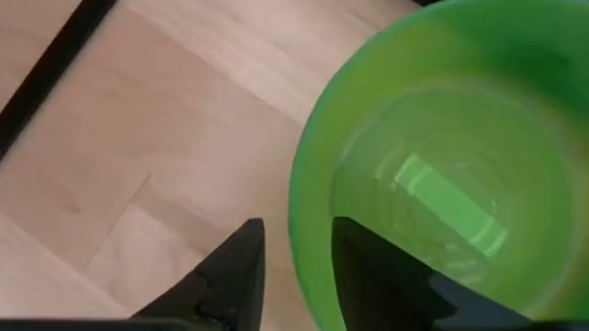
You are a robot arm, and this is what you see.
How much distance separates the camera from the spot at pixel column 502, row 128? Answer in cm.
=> 15.2
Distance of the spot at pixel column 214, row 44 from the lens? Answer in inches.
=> 6.4
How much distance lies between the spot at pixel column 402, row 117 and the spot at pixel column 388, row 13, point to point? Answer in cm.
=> 4.5
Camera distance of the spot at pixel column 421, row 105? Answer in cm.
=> 14.9
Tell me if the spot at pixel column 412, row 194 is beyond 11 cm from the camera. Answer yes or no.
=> Yes.
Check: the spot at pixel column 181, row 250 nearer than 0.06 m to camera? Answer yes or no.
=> No.
